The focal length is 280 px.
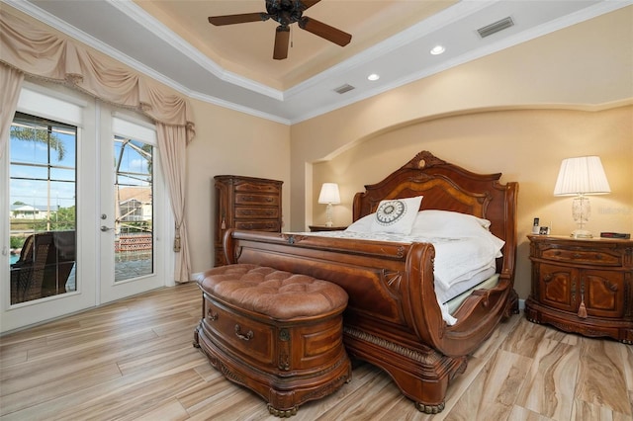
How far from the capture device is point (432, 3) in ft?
9.33

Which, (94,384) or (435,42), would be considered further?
(435,42)

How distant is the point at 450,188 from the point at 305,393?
2896mm

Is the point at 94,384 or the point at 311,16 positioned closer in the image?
the point at 94,384

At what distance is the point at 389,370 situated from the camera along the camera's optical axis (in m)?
1.65

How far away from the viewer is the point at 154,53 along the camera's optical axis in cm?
322

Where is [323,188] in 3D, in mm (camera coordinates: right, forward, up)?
(125, 4637, 374)

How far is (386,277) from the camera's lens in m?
1.58

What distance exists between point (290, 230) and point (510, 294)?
380 centimetres

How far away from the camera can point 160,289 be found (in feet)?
12.5

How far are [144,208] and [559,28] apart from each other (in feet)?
16.7

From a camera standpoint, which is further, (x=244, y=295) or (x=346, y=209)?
(x=346, y=209)

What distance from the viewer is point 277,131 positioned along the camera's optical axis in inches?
211

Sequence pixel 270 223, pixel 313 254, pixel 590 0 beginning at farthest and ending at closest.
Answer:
pixel 270 223
pixel 590 0
pixel 313 254

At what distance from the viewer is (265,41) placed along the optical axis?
3.55 meters

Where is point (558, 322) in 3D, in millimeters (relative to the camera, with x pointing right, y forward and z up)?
(2139, 2438, -993)

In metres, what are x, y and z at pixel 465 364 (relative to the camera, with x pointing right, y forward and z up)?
(0.95, 1.75, -0.98)

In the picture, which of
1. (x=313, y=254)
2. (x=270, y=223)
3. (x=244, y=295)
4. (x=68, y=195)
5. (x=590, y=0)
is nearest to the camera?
(x=244, y=295)

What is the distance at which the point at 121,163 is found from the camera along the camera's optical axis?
3.43m

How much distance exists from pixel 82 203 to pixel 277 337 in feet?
9.36

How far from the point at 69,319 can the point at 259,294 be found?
2461 millimetres

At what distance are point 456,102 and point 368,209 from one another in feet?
5.96

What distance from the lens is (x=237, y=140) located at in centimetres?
475
